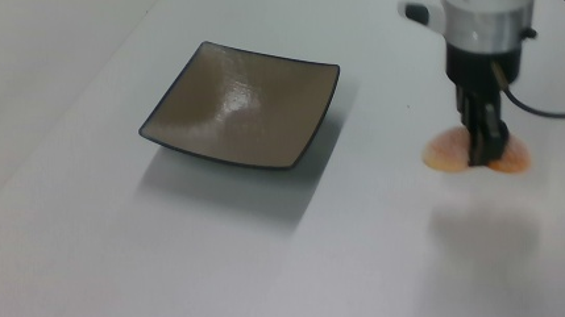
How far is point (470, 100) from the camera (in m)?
0.84
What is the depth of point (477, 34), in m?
0.76
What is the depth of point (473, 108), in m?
0.84
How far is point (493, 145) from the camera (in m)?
0.83
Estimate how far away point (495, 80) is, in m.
0.80
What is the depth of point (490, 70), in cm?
79.0
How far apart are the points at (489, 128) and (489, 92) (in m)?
0.04
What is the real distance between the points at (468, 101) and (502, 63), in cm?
6.9
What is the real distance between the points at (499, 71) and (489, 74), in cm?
1.1
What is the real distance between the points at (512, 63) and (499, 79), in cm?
2.0
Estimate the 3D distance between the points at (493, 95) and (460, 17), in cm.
10.1
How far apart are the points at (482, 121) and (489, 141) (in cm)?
3.6
